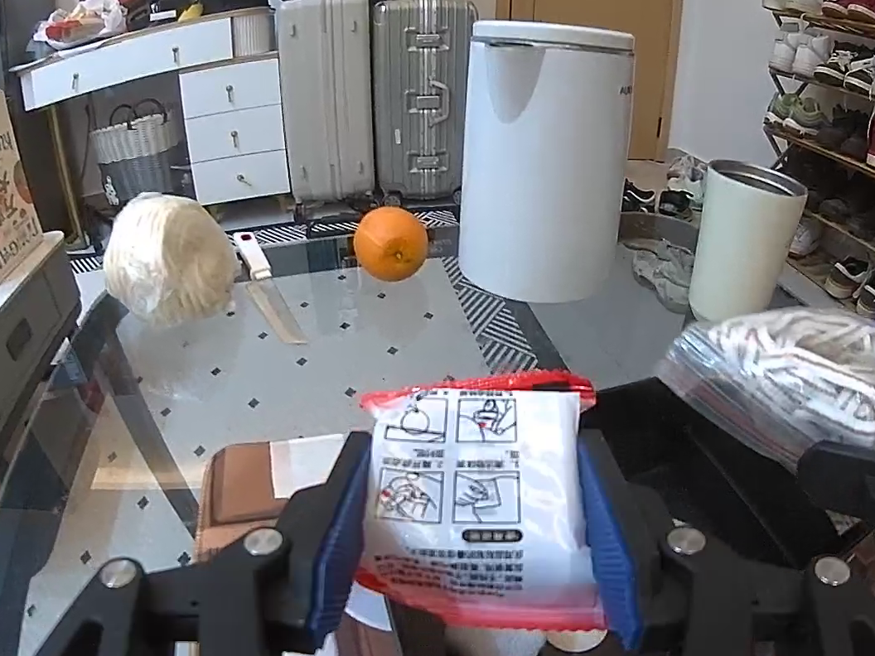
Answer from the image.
Prompt: distance camera the orange at (389, 242)
Response: The orange at (389, 242) appears at a camera distance of 15.9 inches.

Prompt: distance camera the white bin at (546, 88)
Response: The white bin at (546, 88) appears at a camera distance of 13.1 inches.

Prompt: distance camera the white tumbler at (753, 208)
Response: The white tumbler at (753, 208) appears at a camera distance of 12.6 inches.

Prompt: How wide is the orange at (389, 242), for grasping purposes?
Response: The real width of the orange at (389, 242) is roughly 2.5 inches.

Prompt: Estimate the white bin at (546, 88)'s real width, not how big it looks in the image.
Response: The width of the white bin at (546, 88) is 5.2 inches.

